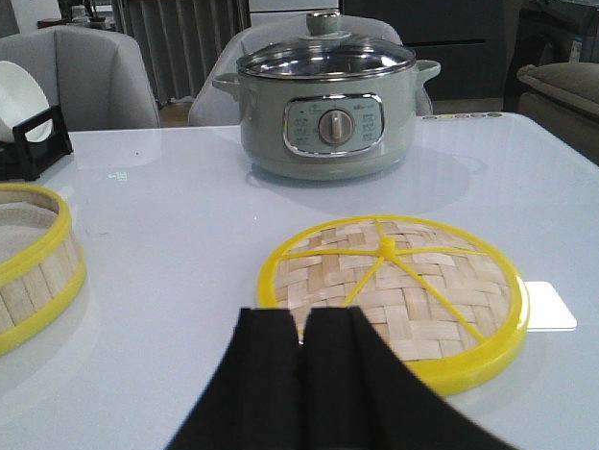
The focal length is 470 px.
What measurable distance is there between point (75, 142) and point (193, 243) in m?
0.452

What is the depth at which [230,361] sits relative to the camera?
93mm

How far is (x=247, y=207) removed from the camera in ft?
1.871

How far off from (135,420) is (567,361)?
296 millimetres

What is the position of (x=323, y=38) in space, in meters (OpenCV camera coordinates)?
(0.031, -0.237, 0.601)

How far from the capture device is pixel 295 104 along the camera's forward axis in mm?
548

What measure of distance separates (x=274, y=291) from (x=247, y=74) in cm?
31.1

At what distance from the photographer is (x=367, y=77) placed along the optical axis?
1.780 ft

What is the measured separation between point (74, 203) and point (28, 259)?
0.249 metres

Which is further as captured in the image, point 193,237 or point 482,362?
point 193,237

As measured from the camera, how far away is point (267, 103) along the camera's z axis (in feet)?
1.867

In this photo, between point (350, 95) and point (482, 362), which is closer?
point (482, 362)

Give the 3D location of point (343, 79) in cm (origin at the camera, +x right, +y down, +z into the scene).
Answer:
(5.0, -16.5, 53.6)

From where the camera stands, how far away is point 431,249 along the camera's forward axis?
15.81 inches

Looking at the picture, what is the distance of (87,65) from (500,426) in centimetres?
97.7

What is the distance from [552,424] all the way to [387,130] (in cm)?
37.3

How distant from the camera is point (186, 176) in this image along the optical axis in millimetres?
663

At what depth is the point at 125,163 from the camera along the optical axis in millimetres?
720

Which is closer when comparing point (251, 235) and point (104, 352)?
point (104, 352)

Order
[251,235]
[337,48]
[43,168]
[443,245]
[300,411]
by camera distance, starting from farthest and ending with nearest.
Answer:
[43,168] → [337,48] → [251,235] → [443,245] → [300,411]

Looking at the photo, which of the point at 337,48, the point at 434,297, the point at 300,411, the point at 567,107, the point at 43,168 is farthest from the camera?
the point at 567,107

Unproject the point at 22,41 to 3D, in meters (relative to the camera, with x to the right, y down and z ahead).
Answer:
(-0.570, -0.376, 0.969)

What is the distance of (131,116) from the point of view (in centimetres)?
91.7
